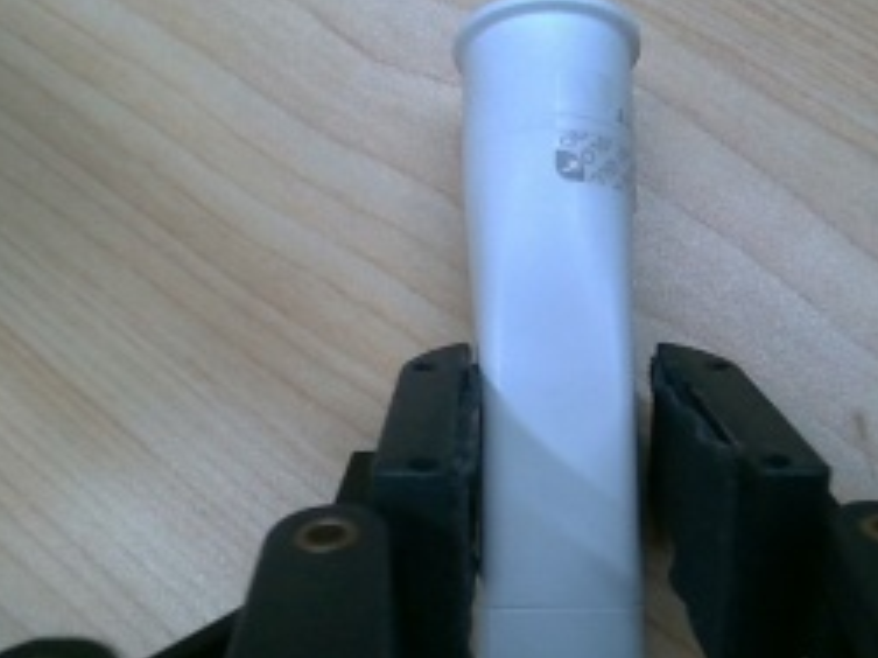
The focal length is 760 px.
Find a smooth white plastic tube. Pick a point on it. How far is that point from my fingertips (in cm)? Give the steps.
Where the fingertips would meet: at (559, 397), depth ≈ 11.2 cm
Smooth white plastic tube: at (547, 43), depth ≈ 9.8 cm
Forward = object depth − fingertip depth = 9.8 − 11.2 = -1.4 cm
Right of the fingertips ≈ -0.3 cm
Down from the fingertips ≈ -4.6 cm
Distance = √(forward² + right² + down²) = √((-1.4)² + (-0.3)² + (-4.6)²) = 4.8 cm
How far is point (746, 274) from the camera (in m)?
0.118
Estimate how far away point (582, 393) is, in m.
0.082
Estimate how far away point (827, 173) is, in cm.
12.1
